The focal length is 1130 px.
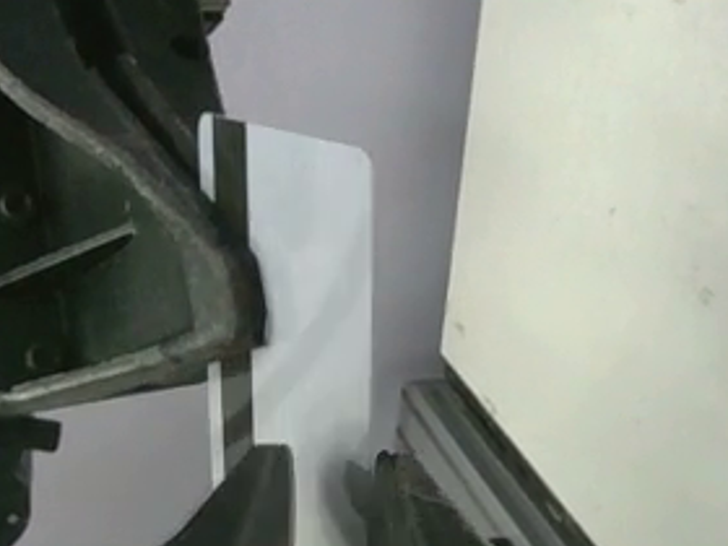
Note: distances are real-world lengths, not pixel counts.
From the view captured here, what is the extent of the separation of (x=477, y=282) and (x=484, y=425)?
86mm

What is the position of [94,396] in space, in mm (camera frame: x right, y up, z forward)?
(-49, -22, 203)

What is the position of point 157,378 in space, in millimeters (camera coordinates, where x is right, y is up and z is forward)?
(-34, -18, 187)

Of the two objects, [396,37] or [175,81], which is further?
[396,37]

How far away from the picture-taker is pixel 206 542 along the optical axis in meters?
0.105

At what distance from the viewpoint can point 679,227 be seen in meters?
0.451

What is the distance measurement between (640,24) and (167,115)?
0.336 metres

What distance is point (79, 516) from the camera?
75.9cm

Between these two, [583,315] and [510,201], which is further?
[510,201]

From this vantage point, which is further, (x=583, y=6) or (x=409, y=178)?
(x=409, y=178)

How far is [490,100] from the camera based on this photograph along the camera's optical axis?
65.4cm

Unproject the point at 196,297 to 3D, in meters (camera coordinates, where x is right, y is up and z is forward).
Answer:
(-0.025, -0.004, 0.166)

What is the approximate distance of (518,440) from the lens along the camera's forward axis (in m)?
0.606

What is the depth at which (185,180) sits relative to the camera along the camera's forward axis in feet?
0.583

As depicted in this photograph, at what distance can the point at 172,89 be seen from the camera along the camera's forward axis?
20.5cm

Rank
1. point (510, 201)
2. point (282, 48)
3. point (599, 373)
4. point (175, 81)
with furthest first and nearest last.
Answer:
point (282, 48) → point (510, 201) → point (599, 373) → point (175, 81)

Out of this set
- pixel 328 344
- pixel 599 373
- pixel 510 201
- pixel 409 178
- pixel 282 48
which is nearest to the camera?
pixel 328 344

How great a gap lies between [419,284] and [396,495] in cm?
64.3

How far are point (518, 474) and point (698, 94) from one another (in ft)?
0.832

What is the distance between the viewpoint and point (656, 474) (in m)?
0.464

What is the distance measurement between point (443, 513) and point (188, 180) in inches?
3.25

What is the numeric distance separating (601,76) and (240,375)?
0.393 metres

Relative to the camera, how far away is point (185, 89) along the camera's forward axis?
20.6cm
